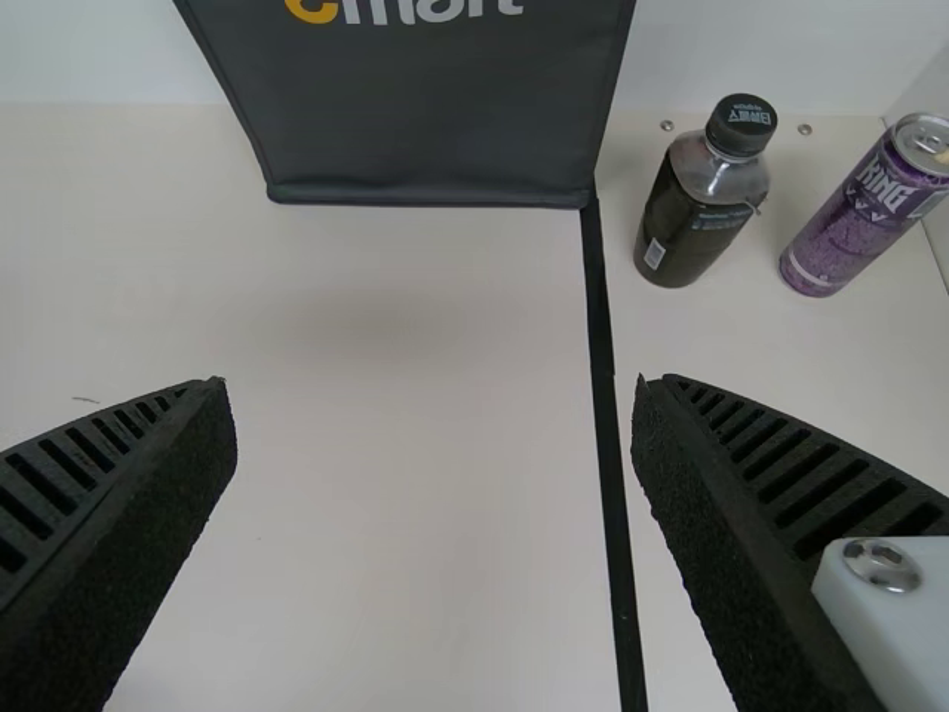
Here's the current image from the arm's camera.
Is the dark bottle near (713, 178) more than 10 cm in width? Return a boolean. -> false
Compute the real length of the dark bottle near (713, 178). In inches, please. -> 6 in
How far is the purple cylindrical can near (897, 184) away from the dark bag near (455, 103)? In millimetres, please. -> 312 mm
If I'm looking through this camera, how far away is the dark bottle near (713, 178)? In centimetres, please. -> 39 cm
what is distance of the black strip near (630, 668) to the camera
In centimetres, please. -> 38 cm
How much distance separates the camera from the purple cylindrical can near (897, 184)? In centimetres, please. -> 38 cm
